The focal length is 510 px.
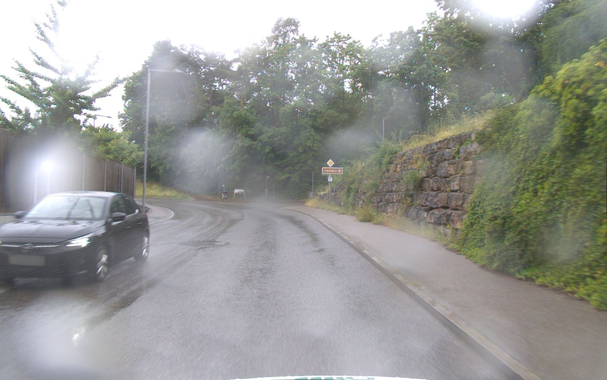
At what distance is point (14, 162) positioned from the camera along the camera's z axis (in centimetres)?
1623

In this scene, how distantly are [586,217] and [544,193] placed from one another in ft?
4.64

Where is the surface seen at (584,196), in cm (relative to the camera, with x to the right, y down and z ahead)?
(423, 15, 784)

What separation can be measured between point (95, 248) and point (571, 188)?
788 cm

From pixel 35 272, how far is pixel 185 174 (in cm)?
6230

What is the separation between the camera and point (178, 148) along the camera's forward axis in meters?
68.7

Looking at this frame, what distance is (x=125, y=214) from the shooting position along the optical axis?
981 cm

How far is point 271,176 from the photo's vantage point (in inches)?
2248

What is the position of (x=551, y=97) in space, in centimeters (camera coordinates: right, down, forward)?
(459, -161, 964)

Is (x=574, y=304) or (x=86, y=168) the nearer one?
(x=574, y=304)

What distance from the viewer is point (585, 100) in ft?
26.7

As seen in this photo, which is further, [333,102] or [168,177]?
[168,177]

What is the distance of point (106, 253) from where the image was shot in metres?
8.47

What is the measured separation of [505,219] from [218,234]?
1130 centimetres

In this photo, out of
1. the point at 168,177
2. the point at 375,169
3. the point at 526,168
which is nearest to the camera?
the point at 526,168

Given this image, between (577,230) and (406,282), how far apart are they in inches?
105

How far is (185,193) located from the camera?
222 ft

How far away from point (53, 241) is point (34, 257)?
0.43 m

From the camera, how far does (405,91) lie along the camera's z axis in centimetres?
4927

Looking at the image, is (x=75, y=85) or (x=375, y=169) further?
(x=375, y=169)

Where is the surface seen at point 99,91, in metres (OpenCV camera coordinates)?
(-10.20, -4.43, 24.94)

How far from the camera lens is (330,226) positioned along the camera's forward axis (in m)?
20.4

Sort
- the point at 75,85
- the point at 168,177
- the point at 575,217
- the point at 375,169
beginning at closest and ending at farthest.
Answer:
the point at 575,217
the point at 75,85
the point at 375,169
the point at 168,177
